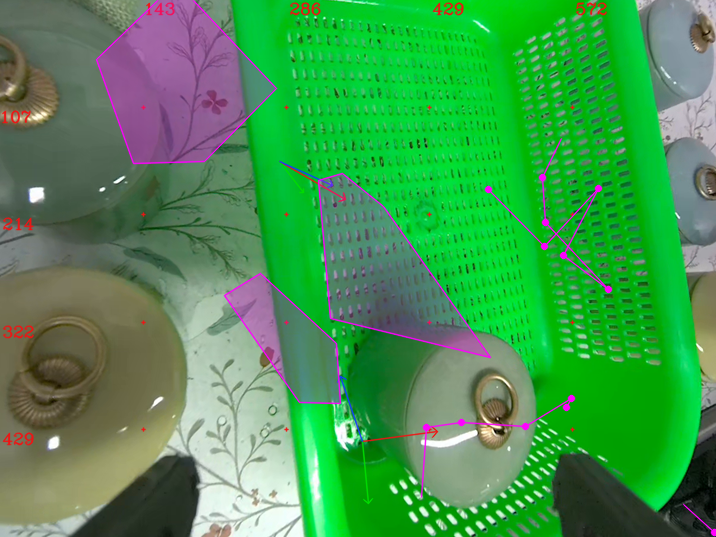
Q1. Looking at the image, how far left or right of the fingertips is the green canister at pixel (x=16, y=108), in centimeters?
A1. 12.0 cm to the left

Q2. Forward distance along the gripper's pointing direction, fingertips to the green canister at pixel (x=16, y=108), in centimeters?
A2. 7.2 cm

